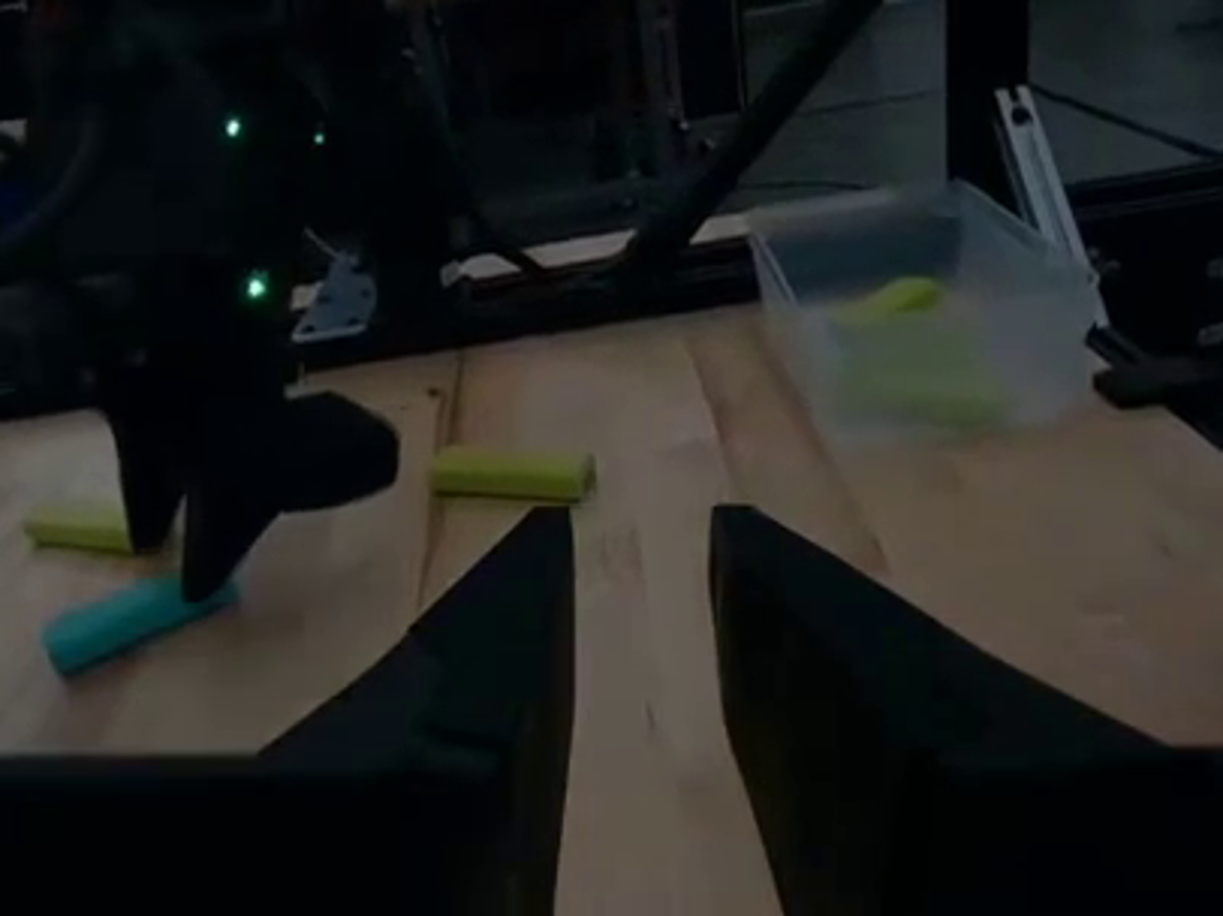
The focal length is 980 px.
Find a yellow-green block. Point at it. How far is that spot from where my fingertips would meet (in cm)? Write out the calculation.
Where the fingertips would meet: pixel (642, 553), depth ≈ 11.0 cm
Yellow-green block: pixel (474, 474), depth ≈ 46.0 cm
Ahead = object depth - fingertip depth = 46.0 - 11.0 = 35.0 cm
Right of the fingertips ≈ -4.7 cm
Down from the fingertips ≈ 2.4 cm
Distance = sqrt(ahead^2 + right^2 + down^2) = sqrt(35.0^2 + (-4.7)^2 + 2.4^2) = 35.4 cm
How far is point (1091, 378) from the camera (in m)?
0.458
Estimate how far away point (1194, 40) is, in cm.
391.3
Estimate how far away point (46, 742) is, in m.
0.356
